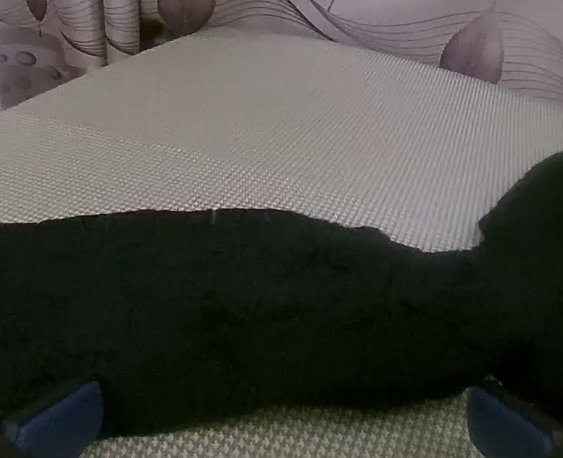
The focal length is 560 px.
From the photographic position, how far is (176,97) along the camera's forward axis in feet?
1.24

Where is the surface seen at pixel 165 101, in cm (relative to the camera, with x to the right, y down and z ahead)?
(-8.0, -8.8, 37.1)

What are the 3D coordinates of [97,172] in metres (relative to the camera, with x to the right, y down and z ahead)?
(-0.100, -0.031, 0.290)

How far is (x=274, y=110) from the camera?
371mm

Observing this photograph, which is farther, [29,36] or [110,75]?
[29,36]

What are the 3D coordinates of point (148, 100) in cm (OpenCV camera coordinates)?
(-9.3, -9.0, 37.2)

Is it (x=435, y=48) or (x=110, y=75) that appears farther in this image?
(x=435, y=48)

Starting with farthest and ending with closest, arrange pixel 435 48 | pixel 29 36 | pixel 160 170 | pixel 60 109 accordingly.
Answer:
pixel 29 36, pixel 435 48, pixel 60 109, pixel 160 170

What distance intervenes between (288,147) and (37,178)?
0.15 metres

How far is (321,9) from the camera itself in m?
0.51

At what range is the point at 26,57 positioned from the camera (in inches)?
24.72

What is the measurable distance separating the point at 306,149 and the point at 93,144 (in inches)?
5.04

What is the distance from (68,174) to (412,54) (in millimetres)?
348

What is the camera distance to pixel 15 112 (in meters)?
0.35

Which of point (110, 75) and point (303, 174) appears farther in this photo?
point (110, 75)

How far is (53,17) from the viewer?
0.55m

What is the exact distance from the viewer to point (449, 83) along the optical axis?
17.83 inches

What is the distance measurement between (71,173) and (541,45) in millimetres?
402

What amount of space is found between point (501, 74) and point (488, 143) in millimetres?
147

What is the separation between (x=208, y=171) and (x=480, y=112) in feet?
0.76

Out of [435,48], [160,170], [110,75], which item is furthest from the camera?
[435,48]

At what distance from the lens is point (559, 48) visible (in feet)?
1.42

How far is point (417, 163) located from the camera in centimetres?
33.0
